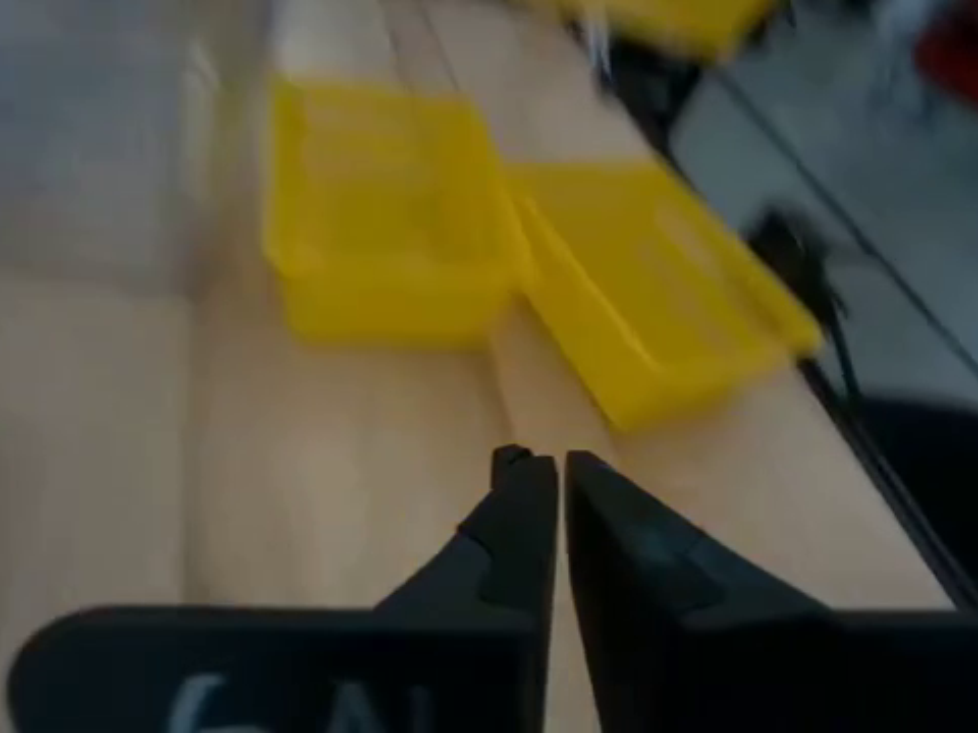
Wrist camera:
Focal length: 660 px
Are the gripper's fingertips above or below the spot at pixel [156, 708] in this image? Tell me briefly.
In the image, the gripper's fingertips are above the spot at pixel [156, 708].
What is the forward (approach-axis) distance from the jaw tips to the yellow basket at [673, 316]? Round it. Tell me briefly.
Roughly 29 centimeters ahead of the tips.
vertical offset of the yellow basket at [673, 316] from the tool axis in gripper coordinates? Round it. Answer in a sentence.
Move the gripper 5 centimeters down.
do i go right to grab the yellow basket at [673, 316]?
Yes
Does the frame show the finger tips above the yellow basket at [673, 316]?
No.
